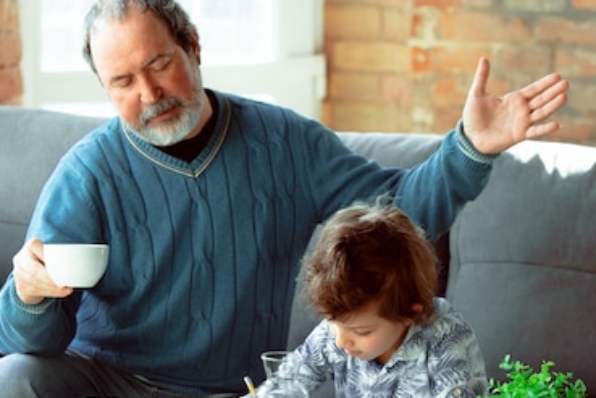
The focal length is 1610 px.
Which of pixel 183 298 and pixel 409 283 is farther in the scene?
pixel 183 298

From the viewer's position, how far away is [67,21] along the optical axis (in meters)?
4.43

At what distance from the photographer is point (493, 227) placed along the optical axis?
10.4 ft

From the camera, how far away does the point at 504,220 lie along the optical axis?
315 centimetres

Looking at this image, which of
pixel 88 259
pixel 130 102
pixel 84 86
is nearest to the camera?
pixel 88 259

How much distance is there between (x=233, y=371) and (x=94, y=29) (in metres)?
0.65

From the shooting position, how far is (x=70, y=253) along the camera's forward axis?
2.31 metres

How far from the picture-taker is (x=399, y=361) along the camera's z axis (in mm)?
2485

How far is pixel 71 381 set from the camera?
110 inches

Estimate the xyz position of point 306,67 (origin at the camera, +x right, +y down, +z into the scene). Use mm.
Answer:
(24, -397, 4858)

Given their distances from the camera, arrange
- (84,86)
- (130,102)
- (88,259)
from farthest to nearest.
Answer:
(84,86) → (130,102) → (88,259)

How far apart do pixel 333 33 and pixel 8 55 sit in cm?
110

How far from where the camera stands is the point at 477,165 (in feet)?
9.05

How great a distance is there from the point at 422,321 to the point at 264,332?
51 cm

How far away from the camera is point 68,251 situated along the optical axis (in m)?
2.31

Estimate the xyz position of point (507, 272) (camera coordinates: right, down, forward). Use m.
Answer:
(0.41, 0.14, 3.13)

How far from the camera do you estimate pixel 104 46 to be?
2.82 metres

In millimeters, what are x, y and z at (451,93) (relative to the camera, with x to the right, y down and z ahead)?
(452, -312, 4754)

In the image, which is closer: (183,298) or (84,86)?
(183,298)

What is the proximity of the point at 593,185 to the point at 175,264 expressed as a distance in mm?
844

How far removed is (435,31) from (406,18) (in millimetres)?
104

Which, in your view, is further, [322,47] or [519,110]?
[322,47]

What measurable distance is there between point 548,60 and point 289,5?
79 centimetres
